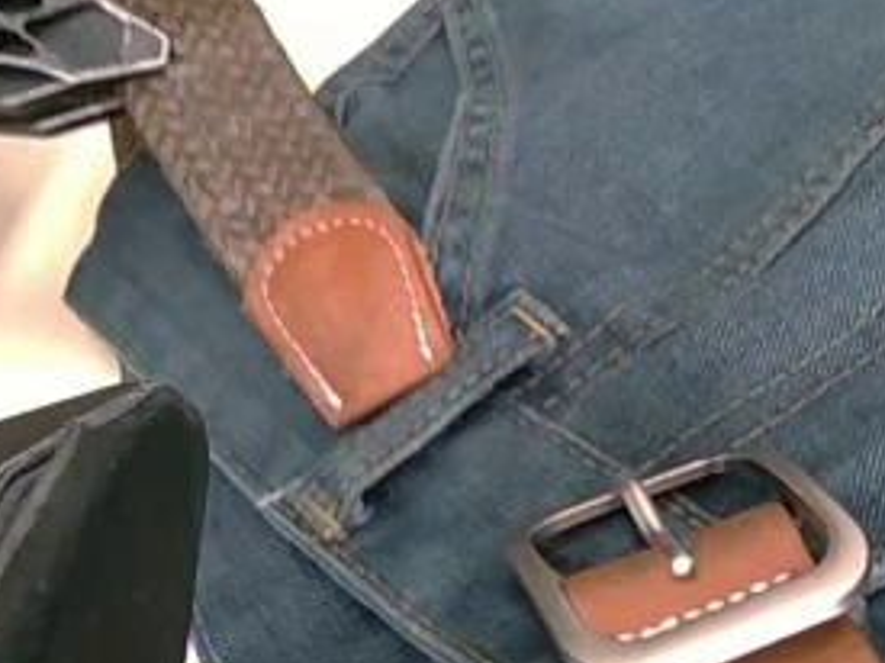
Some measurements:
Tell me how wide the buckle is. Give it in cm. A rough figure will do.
4cm
